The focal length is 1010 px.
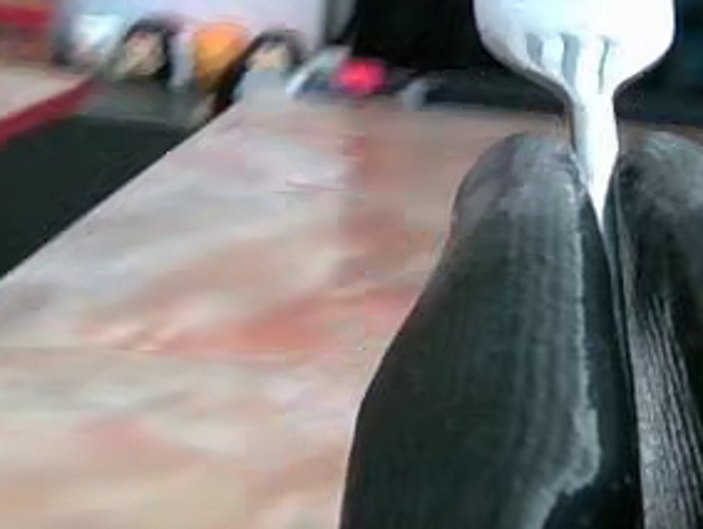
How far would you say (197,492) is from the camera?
1.103 feet

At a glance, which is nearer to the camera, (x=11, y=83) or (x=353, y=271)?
(x=353, y=271)

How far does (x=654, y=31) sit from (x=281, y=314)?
372 millimetres

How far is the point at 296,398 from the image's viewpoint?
39.9cm

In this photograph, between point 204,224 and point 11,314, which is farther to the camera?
point 204,224

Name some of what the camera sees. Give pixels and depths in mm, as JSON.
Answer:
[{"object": "silver four-tined fork", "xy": [575, 13], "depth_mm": 114}]

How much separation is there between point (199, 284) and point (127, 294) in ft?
0.114

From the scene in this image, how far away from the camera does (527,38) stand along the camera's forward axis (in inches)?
4.53

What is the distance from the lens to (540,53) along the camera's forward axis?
0.114 m

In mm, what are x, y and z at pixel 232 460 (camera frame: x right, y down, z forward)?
(-41, 68, 356)

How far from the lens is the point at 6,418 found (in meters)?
0.374

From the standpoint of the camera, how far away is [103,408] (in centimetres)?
38.5

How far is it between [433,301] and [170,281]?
442 mm

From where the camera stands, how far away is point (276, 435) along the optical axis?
37.1cm

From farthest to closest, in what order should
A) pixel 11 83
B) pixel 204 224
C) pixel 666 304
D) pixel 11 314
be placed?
1. pixel 11 83
2. pixel 204 224
3. pixel 11 314
4. pixel 666 304

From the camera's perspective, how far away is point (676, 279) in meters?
0.069

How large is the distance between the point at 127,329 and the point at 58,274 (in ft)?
0.251

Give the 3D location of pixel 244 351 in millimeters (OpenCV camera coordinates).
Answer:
(-44, 37, 433)
